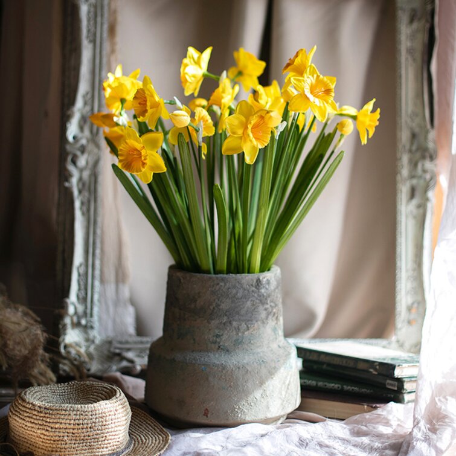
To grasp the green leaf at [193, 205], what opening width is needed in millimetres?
approx. 13 mm
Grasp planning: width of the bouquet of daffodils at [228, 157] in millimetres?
approx. 352 mm
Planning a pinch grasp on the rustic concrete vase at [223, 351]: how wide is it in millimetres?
approx. 199 mm
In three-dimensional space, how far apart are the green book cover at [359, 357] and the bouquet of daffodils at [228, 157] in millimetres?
approx. 358 mm
